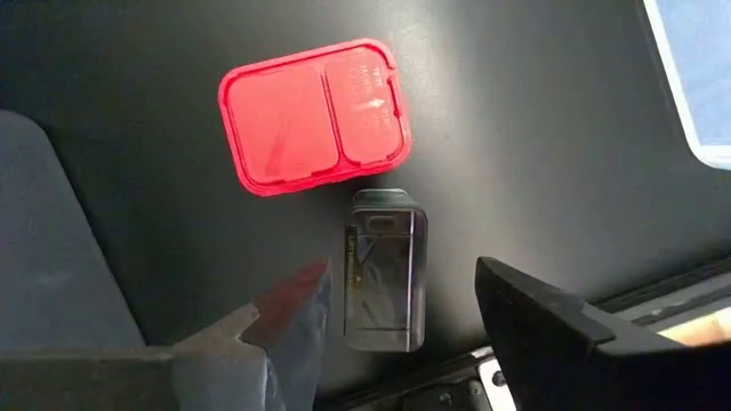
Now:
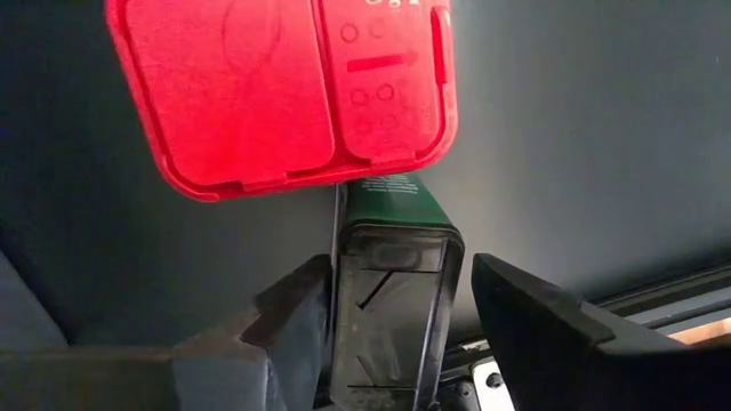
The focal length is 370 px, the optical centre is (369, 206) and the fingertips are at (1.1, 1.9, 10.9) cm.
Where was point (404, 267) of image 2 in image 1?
[388, 232]
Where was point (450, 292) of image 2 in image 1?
[423, 255]
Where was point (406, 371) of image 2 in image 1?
[398, 316]
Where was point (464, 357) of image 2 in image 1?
[472, 361]
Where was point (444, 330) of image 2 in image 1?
[423, 287]
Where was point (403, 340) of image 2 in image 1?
[393, 286]
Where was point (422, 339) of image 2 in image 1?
[406, 287]
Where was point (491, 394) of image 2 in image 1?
[497, 391]
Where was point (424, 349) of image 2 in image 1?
[409, 295]
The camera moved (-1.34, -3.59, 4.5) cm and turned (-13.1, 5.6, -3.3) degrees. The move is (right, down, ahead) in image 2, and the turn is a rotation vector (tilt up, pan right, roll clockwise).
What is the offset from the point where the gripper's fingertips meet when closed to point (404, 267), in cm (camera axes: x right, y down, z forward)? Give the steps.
In image 1: (388, 232)
Lens distortion: small
With the camera's turn undone = (388, 232) rotated by (13.1, -5.6, 3.3) degrees = (353, 147)
Disparity in y = 147 - 267 = -120 px
Pixels from centre = 147 - 206 = -59 px
Depth = (focal length * move down - pixels from centre * move ahead) / disparity = (370 * (-3.59) - (-59) * 4.5) / (-120) = (-1328.3 - (-265.5)) / (-120) = -1062.8 / (-120) = 8.9 cm
Right of the camera = (x - centre x) * depth / focal length = (404 - 369) * 8.9 / 370 = 0.8 cm
Down from the camera = (y - centre y) * depth / focal length = (267 - 206) * 8.9 / 370 = 1.5 cm
Offset = (right, down, depth) - fingertips = (0.8, 1.5, 8.9) - (1.1, 1.9, 10.9) = (-0.3, -0.4, -2.0) cm
If I closed now, would that point be between the fingertips? maybe
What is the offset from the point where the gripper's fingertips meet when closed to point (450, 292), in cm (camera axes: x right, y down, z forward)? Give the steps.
In image 1: (423, 255)
Lens distortion: small
With the camera's turn undone = (423, 255) rotated by (13.1, -5.6, 3.3) degrees = (386, 172)
Disparity in y = 172 - 292 = -120 px
Pixels from centre = 172 - 206 = -34 px
Depth = (focal length * move down - pixels from centre * move ahead) / disparity = (370 * (-3.59) - (-34) * 4.5) / (-120) = (-1328.3 - (-153)) / (-120) = -1175.3 / (-120) = 9.8 cm
Right of the camera = (x - centre x) * depth / focal length = (450 - 369) * 9.8 / 370 = 2.1 cm
Down from the camera = (y - centre y) * depth / focal length = (292 - 206) * 9.8 / 370 = 2.3 cm
Offset = (right, down, depth) - fingertips = (2.1, 2.3, 9.8) - (1.1, 1.9, 10.9) = (1.0, 0.4, -1.1) cm
If I closed now, would that point be between the fingertips? yes
